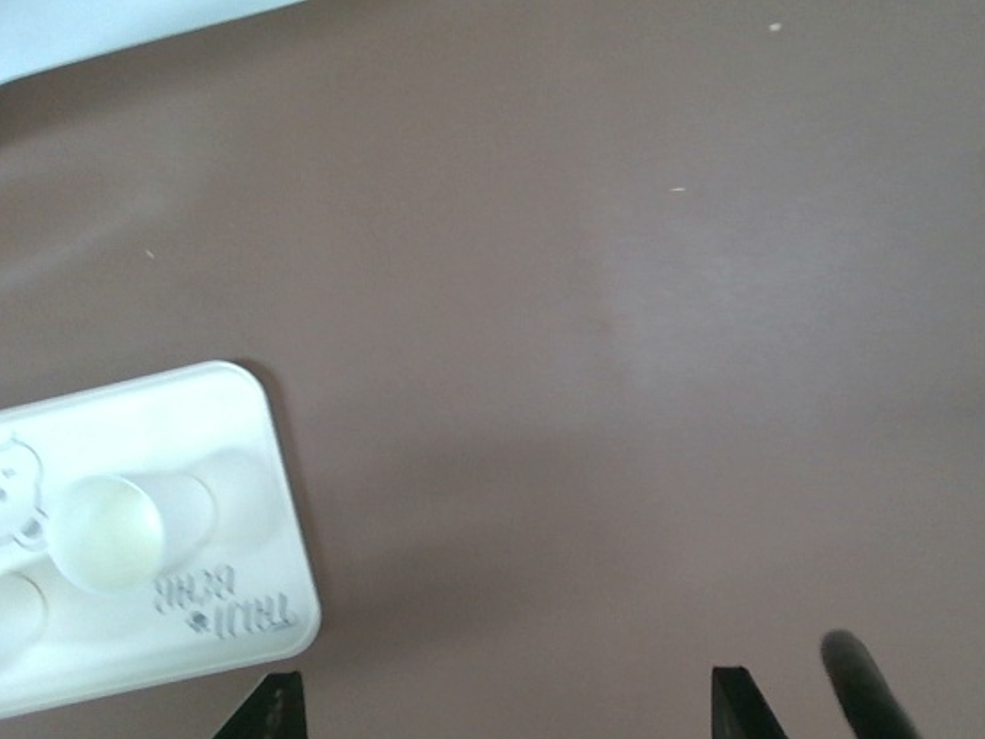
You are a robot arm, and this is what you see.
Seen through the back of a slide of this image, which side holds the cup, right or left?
right
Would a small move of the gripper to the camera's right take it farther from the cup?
yes
